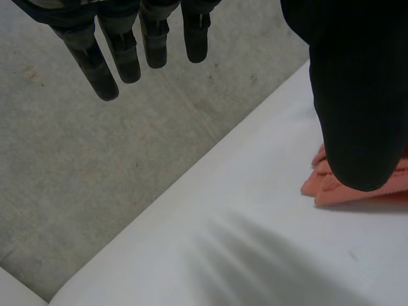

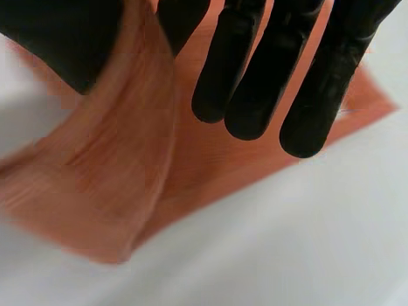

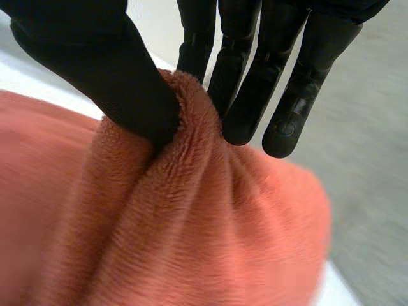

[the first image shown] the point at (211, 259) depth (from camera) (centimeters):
30.6
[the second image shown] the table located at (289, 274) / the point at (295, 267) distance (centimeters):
0.8
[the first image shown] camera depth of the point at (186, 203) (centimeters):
49.9
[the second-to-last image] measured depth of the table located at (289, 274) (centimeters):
26.6
